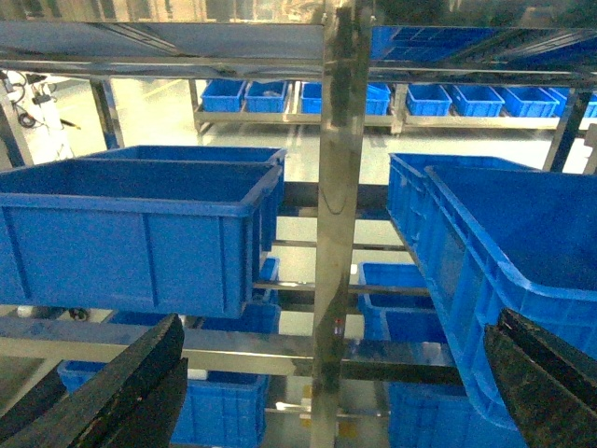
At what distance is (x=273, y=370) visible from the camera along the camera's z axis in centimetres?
50.1

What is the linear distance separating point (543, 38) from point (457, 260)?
26.3 centimetres

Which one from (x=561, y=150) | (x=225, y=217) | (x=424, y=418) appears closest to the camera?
(x=225, y=217)

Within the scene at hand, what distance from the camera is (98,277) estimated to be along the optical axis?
52.8 cm

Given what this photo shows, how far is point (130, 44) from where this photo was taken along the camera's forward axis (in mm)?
458

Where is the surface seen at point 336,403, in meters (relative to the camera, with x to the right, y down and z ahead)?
(0.040, 0.240, 0.531)

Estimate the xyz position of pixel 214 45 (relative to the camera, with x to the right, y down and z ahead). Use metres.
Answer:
(-0.114, -0.231, 0.456)

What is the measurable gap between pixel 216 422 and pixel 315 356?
1.389 ft

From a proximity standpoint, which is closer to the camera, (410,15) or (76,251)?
(410,15)

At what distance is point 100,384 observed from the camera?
75 mm

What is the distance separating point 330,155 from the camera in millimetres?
346

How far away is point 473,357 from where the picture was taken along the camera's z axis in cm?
41.5

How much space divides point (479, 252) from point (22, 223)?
0.583 metres

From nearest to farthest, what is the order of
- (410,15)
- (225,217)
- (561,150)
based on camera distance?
1. (410,15)
2. (225,217)
3. (561,150)

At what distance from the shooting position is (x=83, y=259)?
518 millimetres

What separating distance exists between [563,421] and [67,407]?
0.096 metres

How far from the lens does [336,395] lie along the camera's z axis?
52.0 centimetres

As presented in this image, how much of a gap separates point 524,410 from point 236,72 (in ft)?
2.583

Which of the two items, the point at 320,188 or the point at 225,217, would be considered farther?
the point at 225,217

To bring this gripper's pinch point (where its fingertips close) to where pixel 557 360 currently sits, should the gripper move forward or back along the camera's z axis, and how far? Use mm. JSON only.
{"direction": "back", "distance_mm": 20}

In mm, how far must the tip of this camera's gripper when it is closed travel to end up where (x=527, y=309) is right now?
290

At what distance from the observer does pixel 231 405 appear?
0.752m

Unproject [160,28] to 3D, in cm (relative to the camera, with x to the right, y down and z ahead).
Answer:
(-13.7, -19.3, 34.9)

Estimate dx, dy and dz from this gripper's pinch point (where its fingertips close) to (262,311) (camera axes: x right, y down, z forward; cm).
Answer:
(-13.2, 18.7, 92.2)

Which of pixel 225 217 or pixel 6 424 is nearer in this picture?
pixel 225 217

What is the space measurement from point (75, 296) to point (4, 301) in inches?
4.49

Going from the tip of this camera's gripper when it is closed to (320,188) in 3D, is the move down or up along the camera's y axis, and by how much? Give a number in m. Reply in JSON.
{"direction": "up", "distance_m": 0.067}
